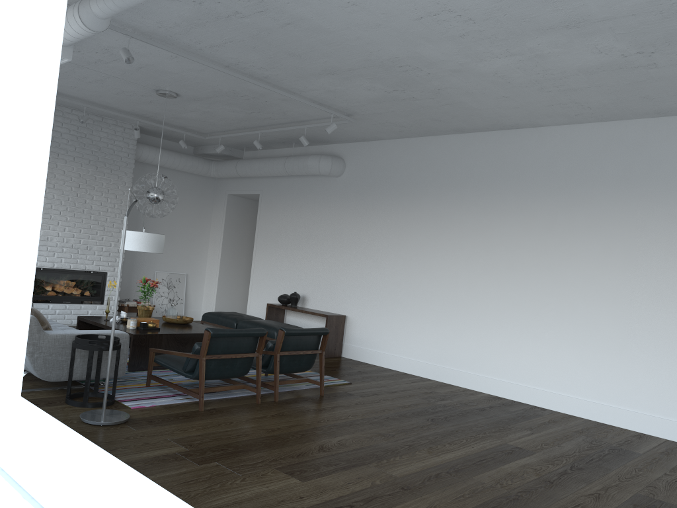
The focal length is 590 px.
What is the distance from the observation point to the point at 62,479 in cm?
183

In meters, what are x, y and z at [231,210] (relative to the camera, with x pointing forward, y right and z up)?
(11.09, -2.02, 0.82)

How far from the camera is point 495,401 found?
6685 millimetres

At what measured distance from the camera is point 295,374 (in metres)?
6.30

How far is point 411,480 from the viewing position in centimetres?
384

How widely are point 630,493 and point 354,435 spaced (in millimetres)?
2017

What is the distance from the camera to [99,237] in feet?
29.7

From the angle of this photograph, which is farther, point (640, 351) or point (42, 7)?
point (640, 351)

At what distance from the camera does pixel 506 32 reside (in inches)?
173

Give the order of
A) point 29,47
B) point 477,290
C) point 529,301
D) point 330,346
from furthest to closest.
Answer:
point 330,346 > point 477,290 > point 529,301 > point 29,47

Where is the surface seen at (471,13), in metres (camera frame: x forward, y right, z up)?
(4.16, 0.94, 1.70)

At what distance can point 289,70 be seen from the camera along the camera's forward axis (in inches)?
230

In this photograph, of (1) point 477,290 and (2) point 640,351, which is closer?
(2) point 640,351

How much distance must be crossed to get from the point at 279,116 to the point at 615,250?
14.4ft

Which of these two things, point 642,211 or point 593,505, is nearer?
point 593,505

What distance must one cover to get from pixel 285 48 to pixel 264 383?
3141 mm

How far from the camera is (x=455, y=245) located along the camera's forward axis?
24.8ft

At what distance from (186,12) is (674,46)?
12.3 feet

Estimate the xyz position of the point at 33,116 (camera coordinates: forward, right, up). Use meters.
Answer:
(2.66, -1.39, 0.62)

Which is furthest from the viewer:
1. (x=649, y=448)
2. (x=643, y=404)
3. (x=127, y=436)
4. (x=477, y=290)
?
(x=477, y=290)

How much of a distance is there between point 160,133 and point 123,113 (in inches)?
51.2

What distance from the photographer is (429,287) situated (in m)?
7.78

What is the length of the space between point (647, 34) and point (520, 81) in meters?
1.37
